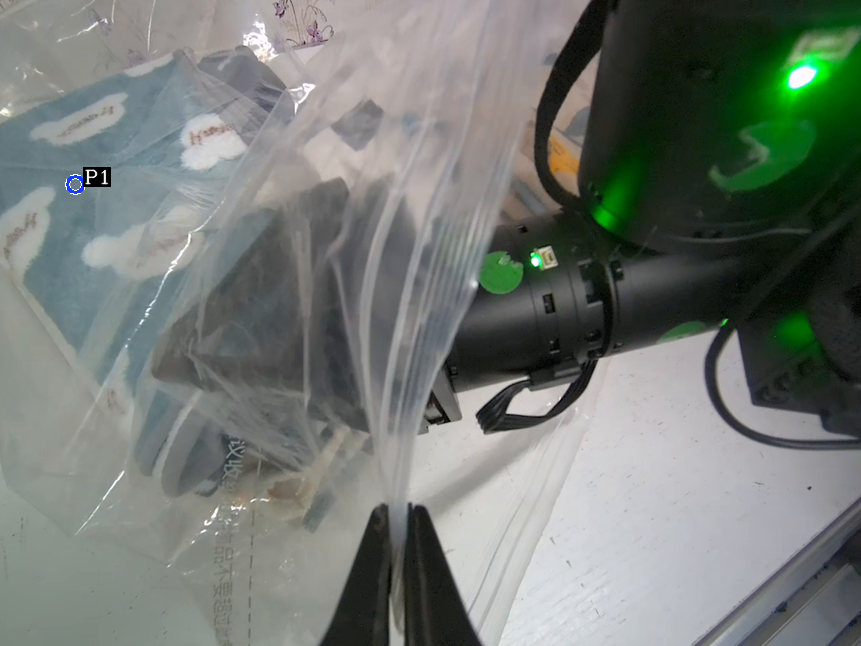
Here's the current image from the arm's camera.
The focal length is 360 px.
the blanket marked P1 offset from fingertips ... left: 0.198 m, up: 0.057 m, forward: 0.168 m
